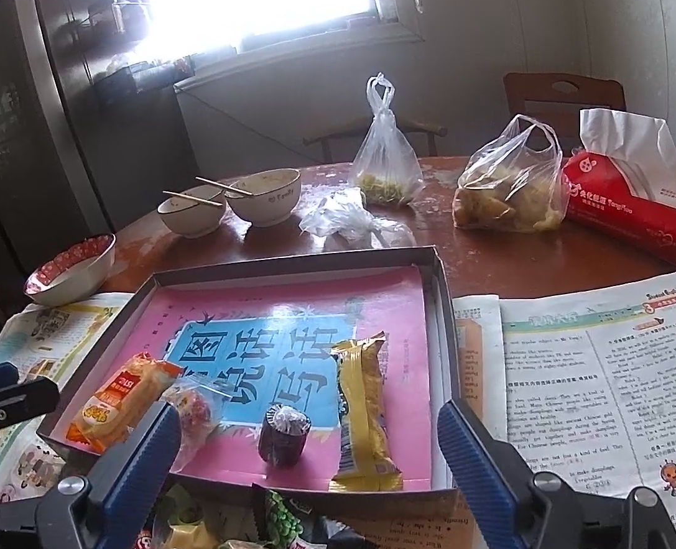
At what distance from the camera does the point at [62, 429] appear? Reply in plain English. From the lens, the point at [62, 429] is about 23.3 centimetres away.
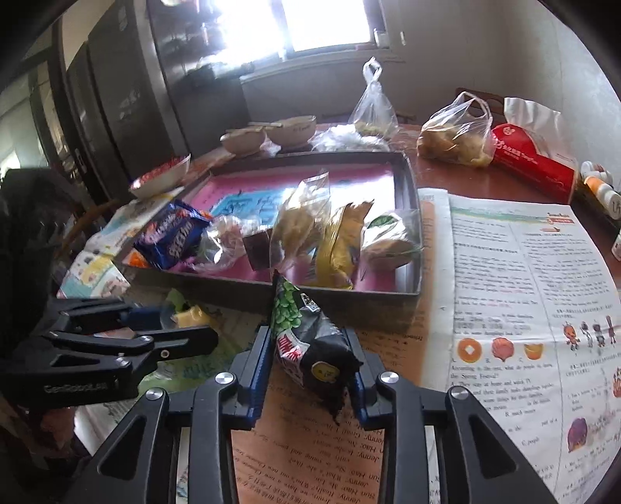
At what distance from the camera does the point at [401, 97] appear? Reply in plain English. From the lens, the point at [401, 97] is about 91.0 centimetres away.
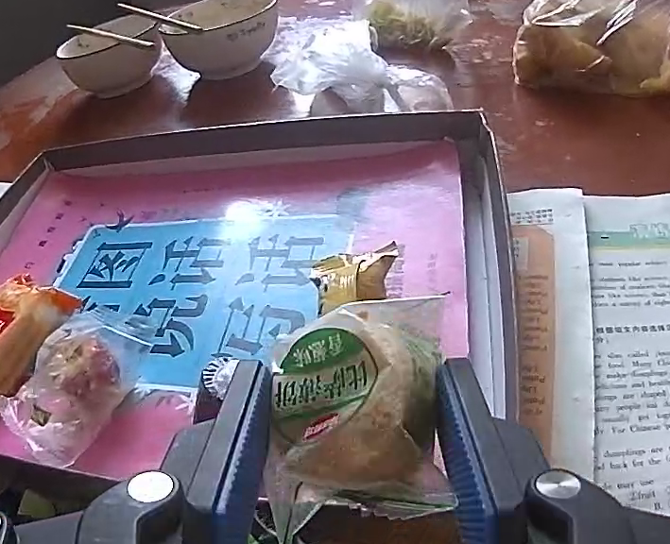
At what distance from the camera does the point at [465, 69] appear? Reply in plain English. From the lens, the point at [465, 69] is about 44.6 centimetres away.
